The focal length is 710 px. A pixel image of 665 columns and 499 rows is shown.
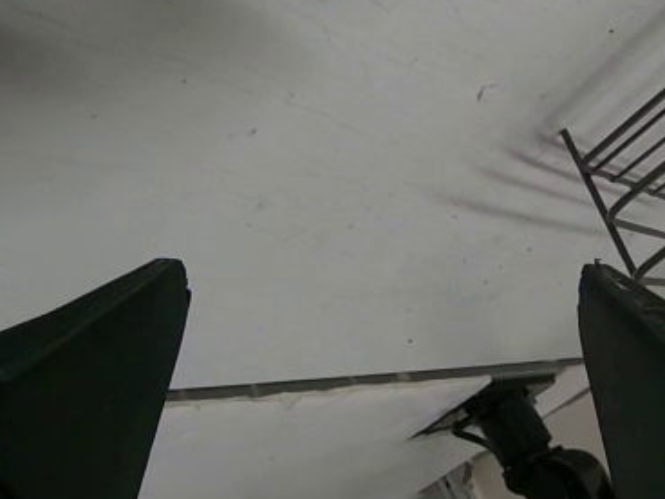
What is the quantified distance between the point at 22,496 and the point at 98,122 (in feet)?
0.401

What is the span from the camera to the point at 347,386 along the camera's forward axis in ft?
1.616

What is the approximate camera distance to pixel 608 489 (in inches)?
26.85

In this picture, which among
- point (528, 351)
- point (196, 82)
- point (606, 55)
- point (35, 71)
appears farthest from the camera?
point (528, 351)

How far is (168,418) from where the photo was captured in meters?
0.384

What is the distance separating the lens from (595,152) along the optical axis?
0.342 meters

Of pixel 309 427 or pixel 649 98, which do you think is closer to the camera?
pixel 649 98

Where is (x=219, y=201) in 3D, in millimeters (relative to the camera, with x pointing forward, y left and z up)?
(249, 38, 17)

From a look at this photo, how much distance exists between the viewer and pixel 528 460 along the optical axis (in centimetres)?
70.5

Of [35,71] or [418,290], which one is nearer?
[35,71]

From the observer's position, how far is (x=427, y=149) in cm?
28.0

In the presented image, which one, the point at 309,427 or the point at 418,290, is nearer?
the point at 418,290

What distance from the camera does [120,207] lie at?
230mm

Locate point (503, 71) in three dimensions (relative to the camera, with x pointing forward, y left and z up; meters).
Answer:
(0.255, -0.063, 0.066)

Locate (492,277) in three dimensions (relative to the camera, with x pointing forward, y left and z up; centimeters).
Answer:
(44.1, -10.1, -1.7)

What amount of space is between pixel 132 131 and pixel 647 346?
0.497 ft

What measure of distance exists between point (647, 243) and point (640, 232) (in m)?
0.061

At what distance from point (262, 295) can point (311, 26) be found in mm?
155

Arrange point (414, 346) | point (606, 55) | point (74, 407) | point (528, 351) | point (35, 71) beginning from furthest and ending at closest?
1. point (528, 351)
2. point (414, 346)
3. point (606, 55)
4. point (35, 71)
5. point (74, 407)

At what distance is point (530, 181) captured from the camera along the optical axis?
0.349 m

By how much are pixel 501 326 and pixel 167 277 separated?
1.432 ft

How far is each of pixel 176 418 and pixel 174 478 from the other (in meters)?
0.106

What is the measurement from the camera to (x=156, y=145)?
0.212 m
